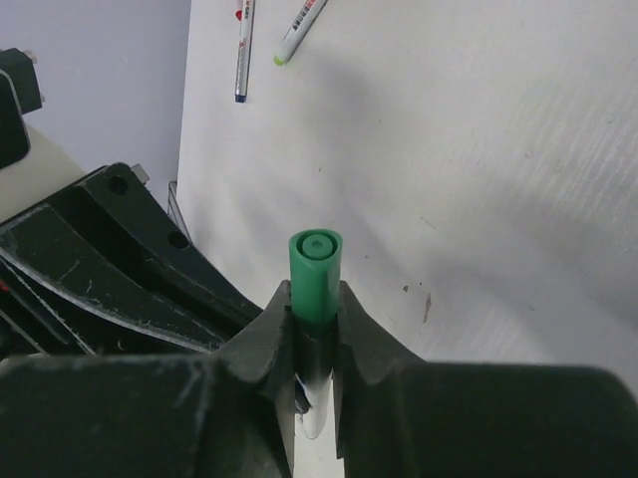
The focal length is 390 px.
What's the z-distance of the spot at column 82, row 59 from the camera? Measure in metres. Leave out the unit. 0.624
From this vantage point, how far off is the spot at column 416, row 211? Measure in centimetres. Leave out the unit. 18.8
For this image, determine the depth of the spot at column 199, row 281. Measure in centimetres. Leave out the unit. 15.2
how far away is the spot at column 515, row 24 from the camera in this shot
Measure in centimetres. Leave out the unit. 14.1
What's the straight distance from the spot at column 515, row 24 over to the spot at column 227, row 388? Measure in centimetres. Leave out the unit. 16.0
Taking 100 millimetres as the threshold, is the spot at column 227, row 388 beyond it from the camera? No.
